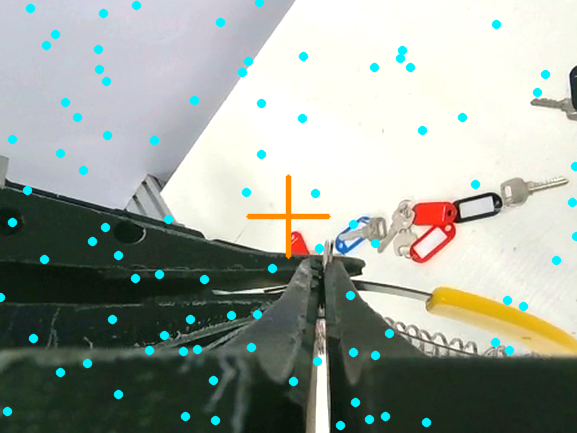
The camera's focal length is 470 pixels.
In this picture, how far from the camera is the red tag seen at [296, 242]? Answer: approximately 523 millimetres
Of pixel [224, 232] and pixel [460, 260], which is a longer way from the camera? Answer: pixel [224, 232]
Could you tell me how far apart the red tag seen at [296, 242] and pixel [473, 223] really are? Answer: approximately 198 millimetres
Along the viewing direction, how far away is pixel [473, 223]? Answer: approximately 398 millimetres
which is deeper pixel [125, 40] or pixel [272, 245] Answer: pixel [125, 40]
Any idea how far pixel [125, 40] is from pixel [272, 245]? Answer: approximately 363 millimetres
